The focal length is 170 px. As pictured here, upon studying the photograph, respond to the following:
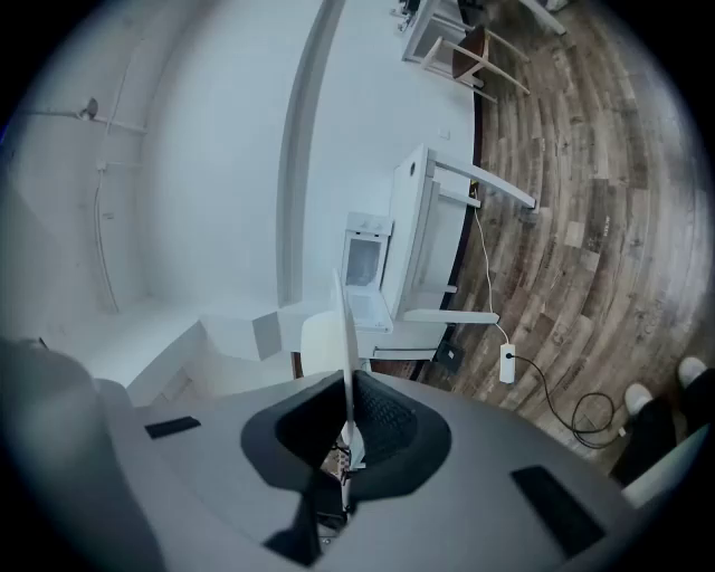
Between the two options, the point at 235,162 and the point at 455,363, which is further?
the point at 455,363

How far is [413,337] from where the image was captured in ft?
4.254

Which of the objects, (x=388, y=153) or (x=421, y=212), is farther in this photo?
(x=388, y=153)

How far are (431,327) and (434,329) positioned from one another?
0.083ft

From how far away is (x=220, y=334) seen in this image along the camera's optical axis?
1.076m

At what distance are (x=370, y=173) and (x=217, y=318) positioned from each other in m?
1.531

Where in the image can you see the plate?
[344, 320]

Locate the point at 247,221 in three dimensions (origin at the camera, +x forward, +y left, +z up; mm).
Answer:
(983, 749, 431)

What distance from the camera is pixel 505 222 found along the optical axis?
0.867 m

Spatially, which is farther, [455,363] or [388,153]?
[455,363]

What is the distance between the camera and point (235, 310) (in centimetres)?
111.5

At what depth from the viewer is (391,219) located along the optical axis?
0.841 meters

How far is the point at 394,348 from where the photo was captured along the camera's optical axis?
1.317m

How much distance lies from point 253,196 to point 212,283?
778 mm

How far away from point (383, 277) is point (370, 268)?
4.61 inches

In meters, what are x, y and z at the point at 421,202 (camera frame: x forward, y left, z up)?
(0.613, -0.254, 0.331)

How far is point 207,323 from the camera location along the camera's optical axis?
3.408 ft

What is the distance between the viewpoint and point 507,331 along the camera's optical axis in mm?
810
